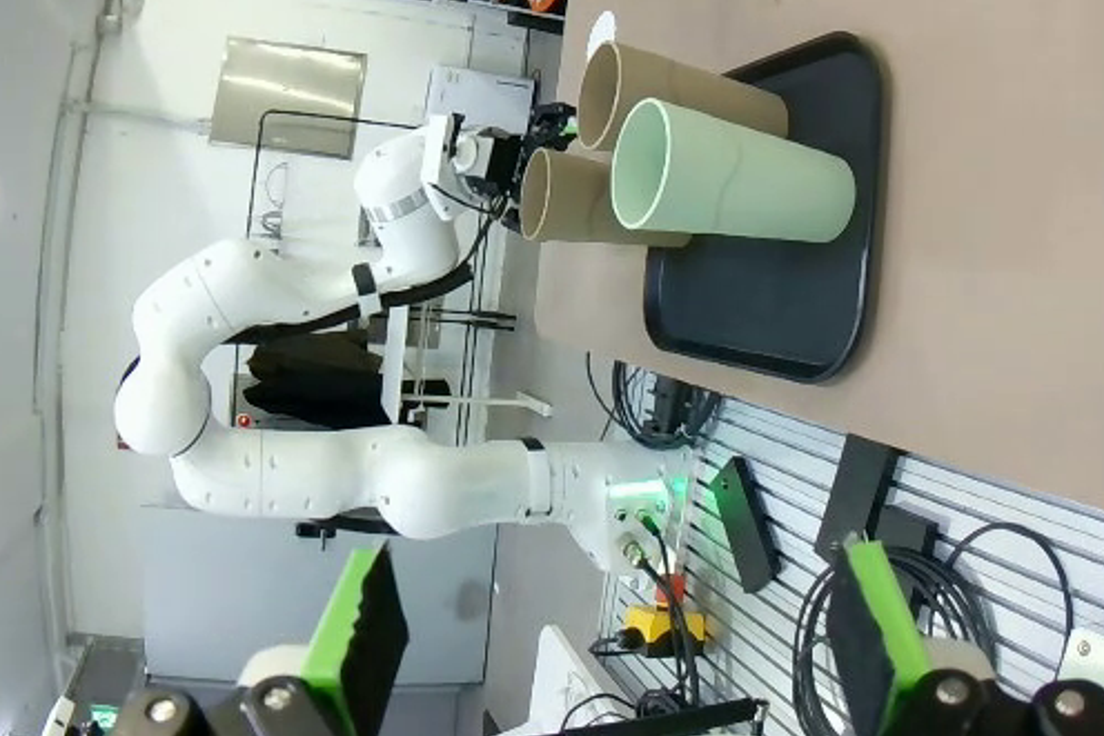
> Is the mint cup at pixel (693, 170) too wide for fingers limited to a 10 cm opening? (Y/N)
N
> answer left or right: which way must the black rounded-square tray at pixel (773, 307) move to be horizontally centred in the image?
left
